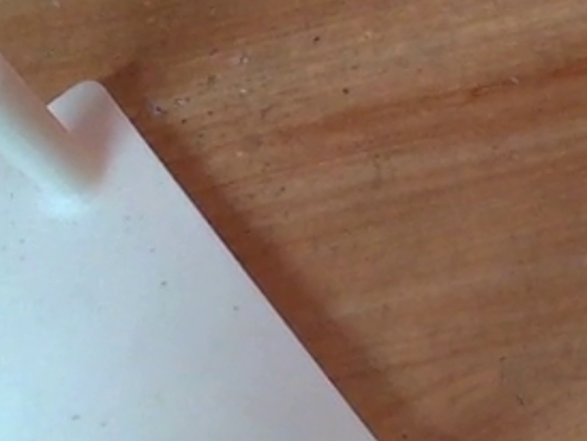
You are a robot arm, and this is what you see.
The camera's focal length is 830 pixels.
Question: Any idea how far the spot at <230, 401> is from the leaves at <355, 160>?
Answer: I can't tell, because I don't see any leaves.

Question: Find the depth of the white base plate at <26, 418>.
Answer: Maybe 19.3 cm.

